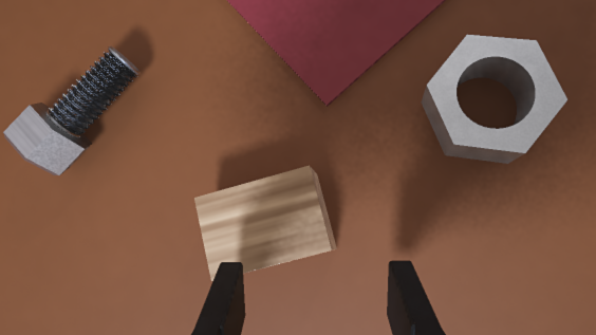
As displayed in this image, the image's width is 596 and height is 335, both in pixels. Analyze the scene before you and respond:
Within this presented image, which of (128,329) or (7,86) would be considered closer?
(128,329)

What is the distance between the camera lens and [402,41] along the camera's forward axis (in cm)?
18.1

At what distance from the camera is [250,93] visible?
188mm

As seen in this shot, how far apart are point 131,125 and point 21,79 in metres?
0.06

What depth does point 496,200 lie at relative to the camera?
6.53 inches

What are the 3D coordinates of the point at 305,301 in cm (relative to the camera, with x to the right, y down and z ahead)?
(0.3, 5.0, 17.1)

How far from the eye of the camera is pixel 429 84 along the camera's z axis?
6.13 inches

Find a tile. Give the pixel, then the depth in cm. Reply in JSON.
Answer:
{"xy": [335, 18], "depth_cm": 18.4}

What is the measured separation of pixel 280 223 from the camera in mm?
155

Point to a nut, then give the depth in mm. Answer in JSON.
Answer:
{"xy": [507, 70], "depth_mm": 160}

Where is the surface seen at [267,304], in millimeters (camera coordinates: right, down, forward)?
(-11, 51, 173)

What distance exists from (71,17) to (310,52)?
0.364 feet

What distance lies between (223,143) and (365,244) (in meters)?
0.07

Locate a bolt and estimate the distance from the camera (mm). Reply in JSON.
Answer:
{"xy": [70, 117], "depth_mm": 180}

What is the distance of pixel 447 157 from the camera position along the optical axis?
0.17m

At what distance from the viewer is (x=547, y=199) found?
0.16 metres

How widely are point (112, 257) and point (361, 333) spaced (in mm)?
102

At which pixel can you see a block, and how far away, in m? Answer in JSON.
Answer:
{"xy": [265, 221], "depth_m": 0.156}

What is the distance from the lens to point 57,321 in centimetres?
18.6
